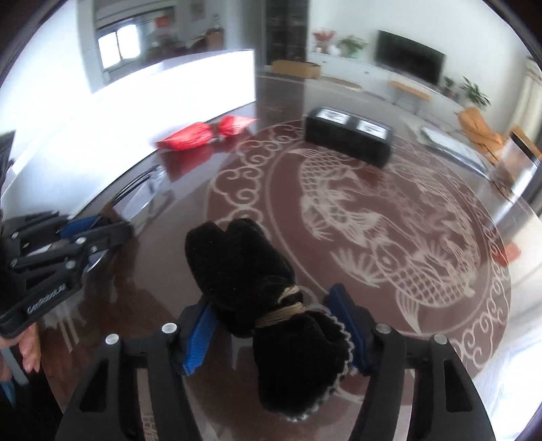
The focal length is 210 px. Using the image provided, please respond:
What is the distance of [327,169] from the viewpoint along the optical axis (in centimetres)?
20.1

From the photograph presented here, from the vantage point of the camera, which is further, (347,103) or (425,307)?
(347,103)

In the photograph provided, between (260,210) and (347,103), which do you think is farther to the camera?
(347,103)

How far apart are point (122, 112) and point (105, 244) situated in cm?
15.5

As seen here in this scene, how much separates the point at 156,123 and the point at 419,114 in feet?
9.054

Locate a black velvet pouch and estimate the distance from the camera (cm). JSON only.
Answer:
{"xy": [244, 268], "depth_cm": 9.0}

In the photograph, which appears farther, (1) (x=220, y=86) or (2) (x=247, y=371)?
(1) (x=220, y=86)

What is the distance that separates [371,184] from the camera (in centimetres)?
18.9

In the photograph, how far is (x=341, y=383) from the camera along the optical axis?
93mm

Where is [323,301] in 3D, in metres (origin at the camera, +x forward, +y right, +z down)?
(0.124, 0.030, 0.043)

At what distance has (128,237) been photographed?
14.7 centimetres

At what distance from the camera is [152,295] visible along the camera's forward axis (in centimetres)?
12.3

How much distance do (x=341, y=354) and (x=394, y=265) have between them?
0.097 metres

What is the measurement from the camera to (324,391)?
60 millimetres

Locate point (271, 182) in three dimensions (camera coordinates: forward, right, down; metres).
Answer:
(0.187, -0.003, -0.046)

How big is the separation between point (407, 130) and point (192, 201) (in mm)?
363

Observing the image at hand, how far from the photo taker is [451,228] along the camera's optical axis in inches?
6.26

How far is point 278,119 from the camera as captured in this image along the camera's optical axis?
27.2 cm
